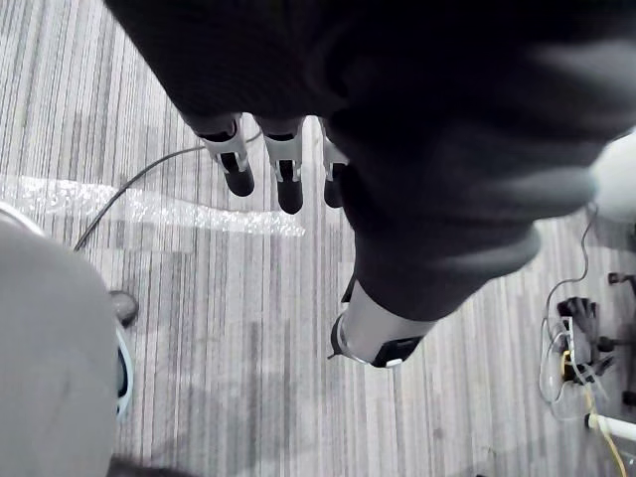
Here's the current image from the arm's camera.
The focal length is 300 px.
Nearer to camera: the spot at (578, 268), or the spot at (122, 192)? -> Comparing the spot at (578, 268) with the spot at (122, 192), the nearer to the camera is the spot at (122, 192).
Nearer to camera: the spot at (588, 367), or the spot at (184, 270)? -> Comparing the spot at (588, 367) with the spot at (184, 270), the nearer to the camera is the spot at (184, 270).
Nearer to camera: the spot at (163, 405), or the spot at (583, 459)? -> Comparing the spot at (163, 405) with the spot at (583, 459), the nearer to the camera is the spot at (163, 405).
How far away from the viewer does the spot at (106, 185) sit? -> The distance between the lens and the spot at (106, 185) is 0.525 metres.
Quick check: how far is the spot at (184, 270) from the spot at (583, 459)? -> The vector from the spot at (184, 270) to the spot at (583, 459) has a length of 1.553 metres.
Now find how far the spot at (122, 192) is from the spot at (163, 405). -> The segment joining the spot at (163, 405) and the spot at (122, 192) has a length of 0.380 metres.
